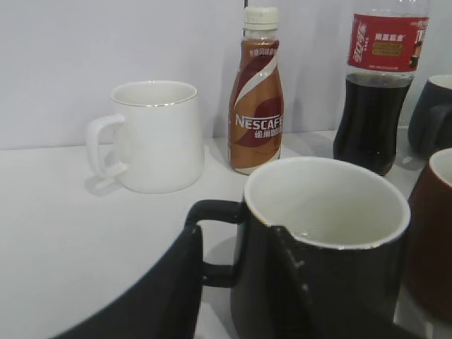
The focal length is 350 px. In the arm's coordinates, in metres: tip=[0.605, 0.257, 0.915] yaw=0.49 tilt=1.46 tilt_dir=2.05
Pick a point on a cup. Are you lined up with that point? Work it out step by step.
Cup: pixel (352, 275)
Spot straight below the gripper: below the image
Offset right in the image ≈ 0.050 m
Offset up in the image ≈ 0.012 m
Image right, in the arm's axes = (cos(yaw), sin(yaw)) = (cos(0.49), sin(0.49)) = (0.882, 0.471)
Image up, in the arm's axes = (-sin(yaw), cos(yaw)) = (-0.471, 0.882)
Move = offset right · image right + offset up · image up = 0.050 · (0.882, 0.471) + 0.012 · (-0.471, 0.882) = (0.038, 0.034) m
Target = tip + move = (0.605, 0.257) + (0.038, 0.034) = (0.643, 0.291) m
Length of the move = √(0.038² + 0.034²) = 0.051 m
Lined up (within 0.02 m)? 0.051 ≥ 0.02, so no
